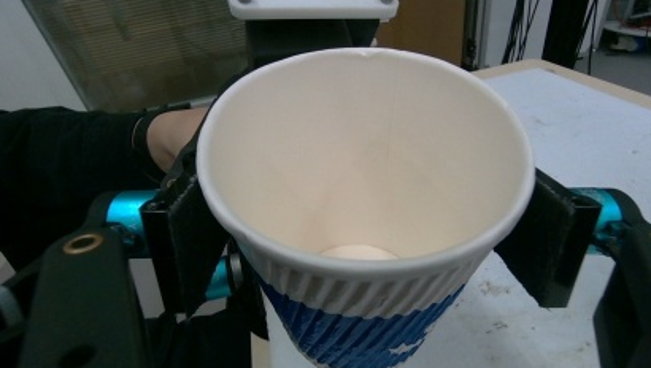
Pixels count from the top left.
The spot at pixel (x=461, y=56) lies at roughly 7ft from the camera.
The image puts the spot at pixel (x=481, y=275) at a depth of 1ft.
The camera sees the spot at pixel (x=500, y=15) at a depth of 6ft.
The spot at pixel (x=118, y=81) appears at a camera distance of 7ft.
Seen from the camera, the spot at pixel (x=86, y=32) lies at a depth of 6ft.
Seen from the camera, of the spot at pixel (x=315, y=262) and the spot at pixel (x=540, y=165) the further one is the spot at pixel (x=540, y=165).
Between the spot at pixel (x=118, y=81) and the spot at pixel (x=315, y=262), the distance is 8ft.
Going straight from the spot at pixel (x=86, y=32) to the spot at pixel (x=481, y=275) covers 8ft.
